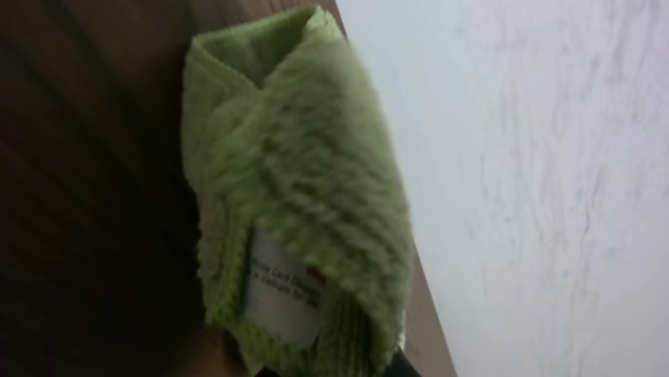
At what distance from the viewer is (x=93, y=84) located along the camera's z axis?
9.0cm

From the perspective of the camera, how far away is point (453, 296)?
413 mm

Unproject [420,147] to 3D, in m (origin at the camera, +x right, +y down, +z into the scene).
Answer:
(0.070, -0.035, 0.285)

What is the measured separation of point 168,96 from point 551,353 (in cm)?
51.3

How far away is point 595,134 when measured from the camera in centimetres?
23.0

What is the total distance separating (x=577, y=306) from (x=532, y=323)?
0.200 ft

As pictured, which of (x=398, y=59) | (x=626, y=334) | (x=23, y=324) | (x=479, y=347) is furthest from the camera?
(x=479, y=347)

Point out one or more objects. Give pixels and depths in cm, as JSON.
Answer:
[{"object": "white wall", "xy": [544, 157], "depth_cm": 25.5}]

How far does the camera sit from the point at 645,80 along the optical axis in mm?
200

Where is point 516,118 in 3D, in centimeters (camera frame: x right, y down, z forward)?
(12.8, -5.0, 24.2)

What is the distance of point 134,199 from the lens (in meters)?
0.10

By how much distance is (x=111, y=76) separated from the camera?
0.09 meters

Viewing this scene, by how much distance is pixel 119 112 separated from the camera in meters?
0.10

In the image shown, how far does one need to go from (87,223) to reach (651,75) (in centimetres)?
28.3

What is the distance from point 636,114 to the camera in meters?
0.21

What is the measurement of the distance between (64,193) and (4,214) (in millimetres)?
12

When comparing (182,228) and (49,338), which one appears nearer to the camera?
(49,338)

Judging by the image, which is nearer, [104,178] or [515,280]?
[104,178]
